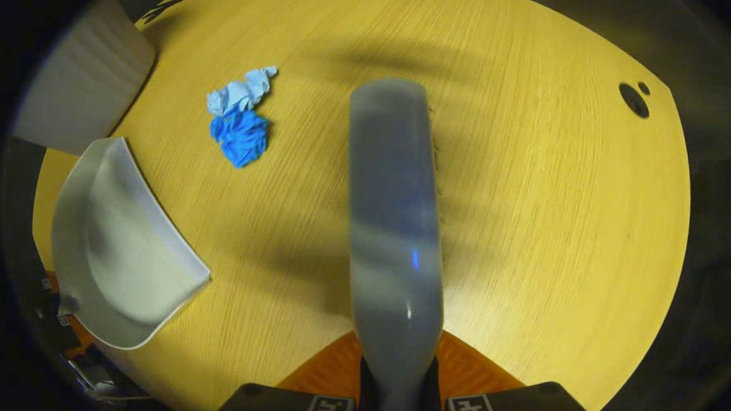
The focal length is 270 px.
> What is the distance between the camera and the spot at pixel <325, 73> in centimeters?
I'd estimate 17.2 cm.
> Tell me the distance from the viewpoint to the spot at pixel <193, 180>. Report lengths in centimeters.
Maybe 17.0 cm.
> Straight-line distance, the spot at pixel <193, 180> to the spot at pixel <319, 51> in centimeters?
The distance is about 14.7 cm.
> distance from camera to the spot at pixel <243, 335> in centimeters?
15.4 cm or so.
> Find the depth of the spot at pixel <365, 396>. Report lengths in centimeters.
It's roughly 7.2 cm from the lens.
